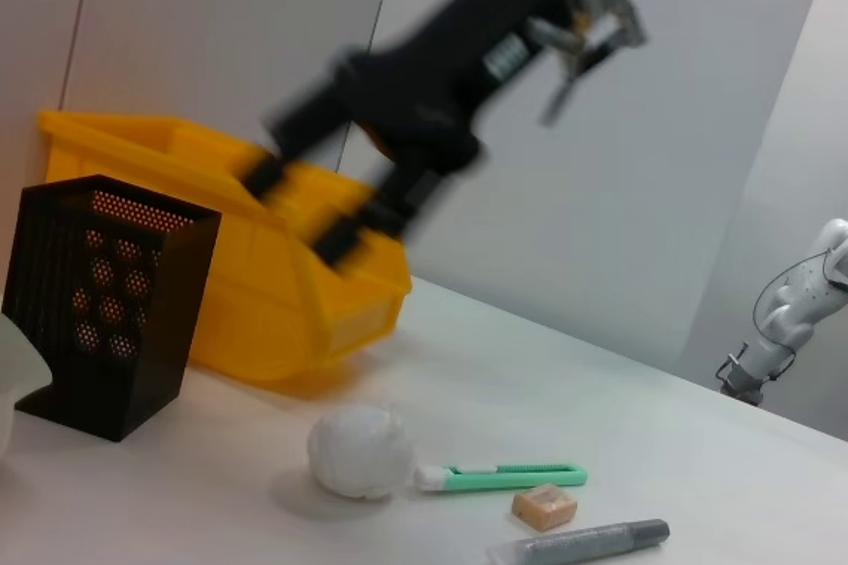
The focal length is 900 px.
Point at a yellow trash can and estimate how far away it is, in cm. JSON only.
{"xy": [278, 318], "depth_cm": 53.4}
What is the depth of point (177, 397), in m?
0.510
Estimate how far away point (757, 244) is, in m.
2.589
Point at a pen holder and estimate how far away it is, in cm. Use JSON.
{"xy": [110, 256], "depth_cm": 42.6}
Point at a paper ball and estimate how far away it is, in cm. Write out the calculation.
Location: (359, 445)
Edge pixels: (308, 452), (412, 452)
Span in the image = 412 - 308 = 104 px
Real span ≈ 5.2 cm
Depth = focal length * real span / span in the image = 900 * 5.2 / 104 = 45.0 cm
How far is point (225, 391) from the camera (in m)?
0.537
